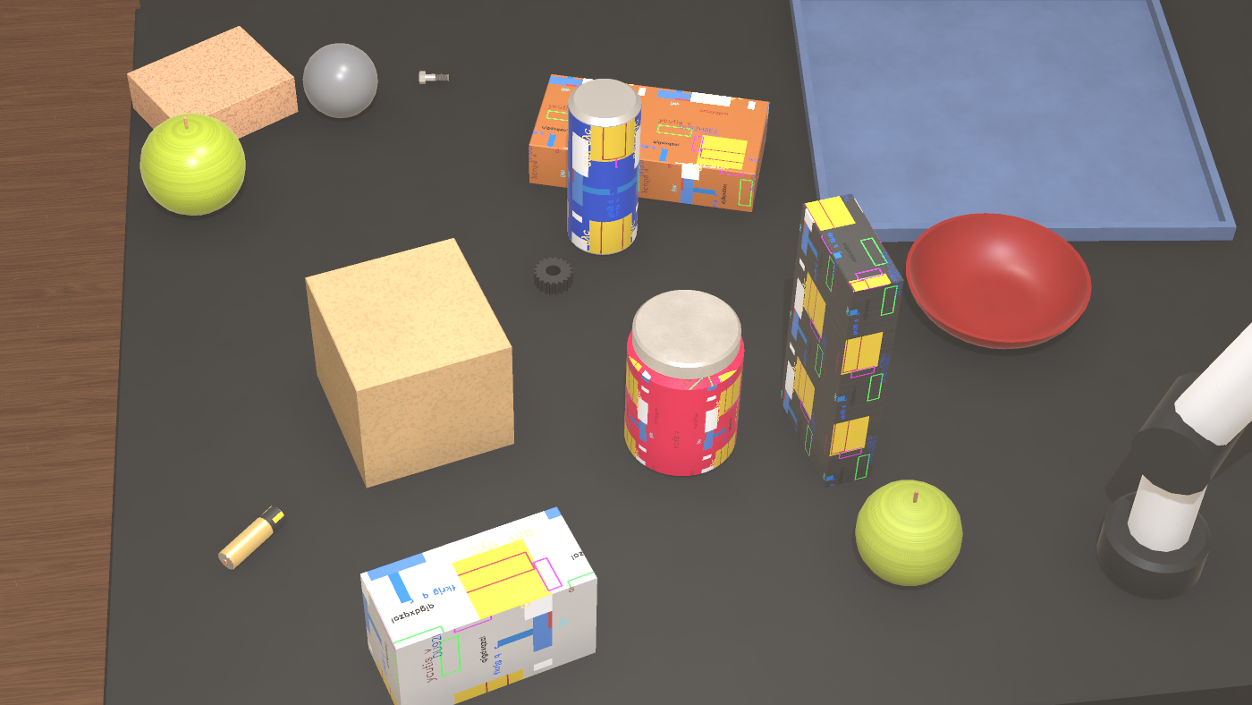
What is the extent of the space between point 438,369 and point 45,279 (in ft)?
5.118

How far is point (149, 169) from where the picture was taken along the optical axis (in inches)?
61.33

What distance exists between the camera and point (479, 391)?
139.4 centimetres

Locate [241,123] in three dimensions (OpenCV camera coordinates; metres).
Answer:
(-0.305, -0.182, 1.654)

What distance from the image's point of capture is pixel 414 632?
123.9 centimetres

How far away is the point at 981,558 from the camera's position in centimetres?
138.7

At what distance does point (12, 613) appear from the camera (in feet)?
7.872

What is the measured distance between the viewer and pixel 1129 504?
1377mm

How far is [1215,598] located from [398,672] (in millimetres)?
538

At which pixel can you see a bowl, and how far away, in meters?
[997, 280], 1.565 meters

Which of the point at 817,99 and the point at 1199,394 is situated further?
the point at 817,99

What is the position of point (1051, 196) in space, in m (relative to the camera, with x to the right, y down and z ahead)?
(0.333, -0.122, 1.633)

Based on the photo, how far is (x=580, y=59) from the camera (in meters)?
1.743

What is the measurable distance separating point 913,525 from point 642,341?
21.1 centimetres

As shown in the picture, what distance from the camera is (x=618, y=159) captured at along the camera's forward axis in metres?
1.509

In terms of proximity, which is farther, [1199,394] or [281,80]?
[281,80]

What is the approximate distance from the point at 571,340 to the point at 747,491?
0.187 m

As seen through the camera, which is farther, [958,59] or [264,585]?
[958,59]
